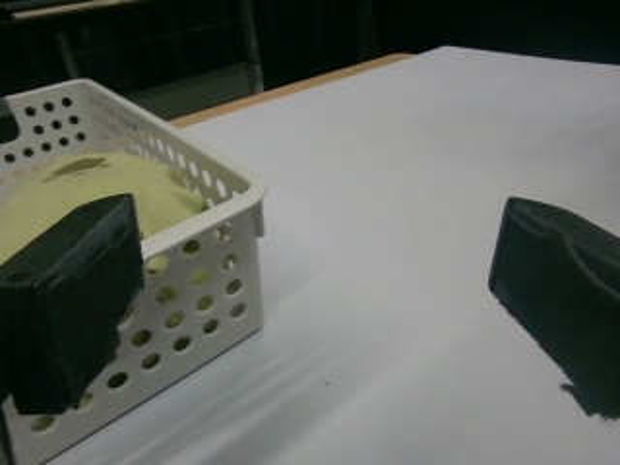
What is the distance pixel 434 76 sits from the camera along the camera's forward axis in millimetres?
566

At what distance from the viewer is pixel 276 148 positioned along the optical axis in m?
0.408

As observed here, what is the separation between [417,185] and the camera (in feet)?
1.083

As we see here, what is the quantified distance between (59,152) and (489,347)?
1.197 ft

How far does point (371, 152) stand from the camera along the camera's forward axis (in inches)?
15.15

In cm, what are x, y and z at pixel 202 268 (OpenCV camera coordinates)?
(-4.4, 1.5, 17.1)

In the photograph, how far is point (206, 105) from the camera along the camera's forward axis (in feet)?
6.309

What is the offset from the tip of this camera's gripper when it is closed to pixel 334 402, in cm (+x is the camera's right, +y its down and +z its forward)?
(0.6, 7.0, 6.8)

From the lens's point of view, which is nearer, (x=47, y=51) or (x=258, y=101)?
(x=258, y=101)

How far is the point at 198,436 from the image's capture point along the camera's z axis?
0.557 feet

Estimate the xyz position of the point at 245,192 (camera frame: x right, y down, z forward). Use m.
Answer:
(-0.028, -0.017, 0.178)

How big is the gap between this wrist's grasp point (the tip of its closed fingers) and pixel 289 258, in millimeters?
153

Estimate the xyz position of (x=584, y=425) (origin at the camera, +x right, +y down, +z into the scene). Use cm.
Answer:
(10.6, 7.5, 16.8)

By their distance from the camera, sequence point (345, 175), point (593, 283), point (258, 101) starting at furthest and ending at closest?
point (258, 101) → point (345, 175) → point (593, 283)

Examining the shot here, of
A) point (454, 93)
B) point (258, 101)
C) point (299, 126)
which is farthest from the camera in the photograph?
point (258, 101)

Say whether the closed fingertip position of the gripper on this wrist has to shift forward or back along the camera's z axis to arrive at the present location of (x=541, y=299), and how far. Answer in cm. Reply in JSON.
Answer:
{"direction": "back", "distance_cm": 3.0}

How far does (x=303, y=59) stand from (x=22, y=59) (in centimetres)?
148.2

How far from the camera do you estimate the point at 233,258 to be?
0.181 meters

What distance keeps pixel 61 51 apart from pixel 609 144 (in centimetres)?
164.7

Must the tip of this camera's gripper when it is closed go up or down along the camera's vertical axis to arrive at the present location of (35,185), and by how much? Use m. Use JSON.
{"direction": "up", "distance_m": 0.024}

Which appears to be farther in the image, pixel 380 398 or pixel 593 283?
pixel 380 398

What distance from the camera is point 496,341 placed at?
0.202 meters

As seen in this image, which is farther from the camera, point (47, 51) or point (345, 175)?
point (47, 51)

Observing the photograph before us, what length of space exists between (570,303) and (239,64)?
2.039 meters

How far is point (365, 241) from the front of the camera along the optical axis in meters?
0.274

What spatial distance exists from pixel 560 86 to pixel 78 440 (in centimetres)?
56.3

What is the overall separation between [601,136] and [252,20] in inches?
66.34
